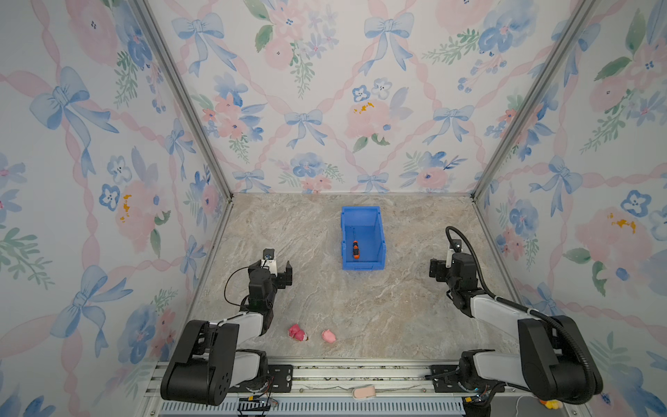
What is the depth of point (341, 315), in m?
0.878
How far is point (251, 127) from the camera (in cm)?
99.7
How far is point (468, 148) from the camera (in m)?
1.061
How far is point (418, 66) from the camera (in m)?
0.837
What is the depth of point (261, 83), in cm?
87.8
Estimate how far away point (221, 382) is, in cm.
43.1
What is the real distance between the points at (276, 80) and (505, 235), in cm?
105.4
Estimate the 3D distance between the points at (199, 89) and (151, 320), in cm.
75.6
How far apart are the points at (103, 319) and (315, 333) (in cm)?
54.5
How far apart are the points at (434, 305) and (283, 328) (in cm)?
51.5
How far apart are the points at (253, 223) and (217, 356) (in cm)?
74.0
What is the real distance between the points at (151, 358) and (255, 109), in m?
0.865
